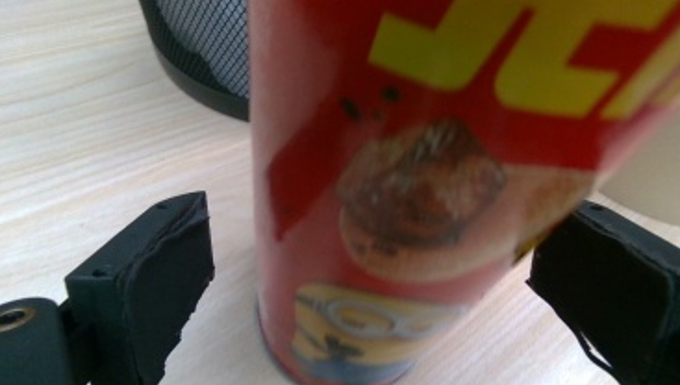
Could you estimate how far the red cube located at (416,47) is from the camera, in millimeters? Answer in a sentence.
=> I can't find the red cube in this picture.
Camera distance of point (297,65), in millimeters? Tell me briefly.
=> Around 57 mm.
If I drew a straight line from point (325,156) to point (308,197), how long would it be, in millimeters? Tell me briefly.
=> About 10 mm, straight-line.
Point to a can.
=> (382,158)
